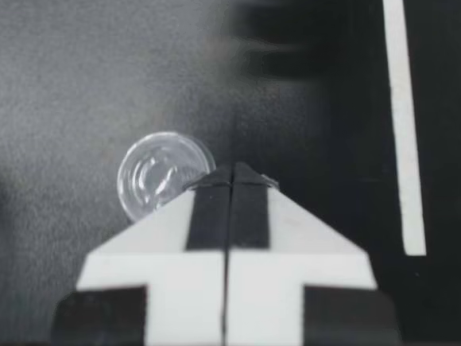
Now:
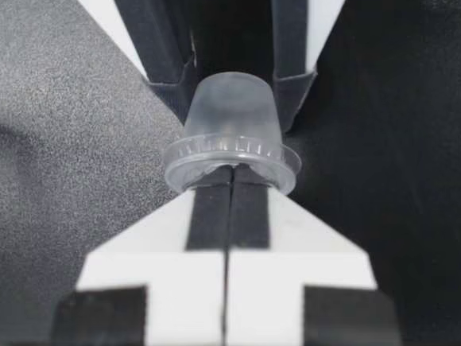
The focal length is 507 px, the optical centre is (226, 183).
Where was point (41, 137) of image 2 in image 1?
[15, 185]
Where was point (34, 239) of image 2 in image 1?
[0, 266]
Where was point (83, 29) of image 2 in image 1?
[59, 105]
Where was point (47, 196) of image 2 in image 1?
[15, 232]
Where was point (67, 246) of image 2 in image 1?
[27, 273]
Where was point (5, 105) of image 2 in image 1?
out of view
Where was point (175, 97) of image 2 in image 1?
moved
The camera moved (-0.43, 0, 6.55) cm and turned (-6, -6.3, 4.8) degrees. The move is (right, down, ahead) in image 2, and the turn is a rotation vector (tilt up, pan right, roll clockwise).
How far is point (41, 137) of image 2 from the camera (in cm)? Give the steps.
Match in image 1: (15, 185)
Lens distortion: small
With the camera's turn undone = (15, 185) rotated by (6, 6.3, -4.8) degrees = (76, 147)
Parallax in x = 76 - 41 = 35 px
Pixels from centre = 76 - 226 = -150 px
Depth = (focal length × move right - pixels from centre × move ahead) / parallax = (507 × (-0.43) - (-150) × 6.55) / 35 = (-218.01 - (-982.5)) / 35 = 764.49 / 35 = 21.8 cm
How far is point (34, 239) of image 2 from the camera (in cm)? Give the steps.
Match in image 1: (0, 266)
Lens distortion: small
With the camera's turn undone = (0, 266) rotated by (6, 6.3, -4.8) degrees = (71, 225)
Parallax in x = 71 - 34 = 37 px
Pixels from centre = 71 - 226 = -155 px
Depth = (focal length × move right - pixels from centre × move ahead) / parallax = (507 × (-0.43) - (-155) × 6.55) / 37 = (-218.01 - (-1015.25)) / 37 = 797.24 / 37 = 21.5 cm
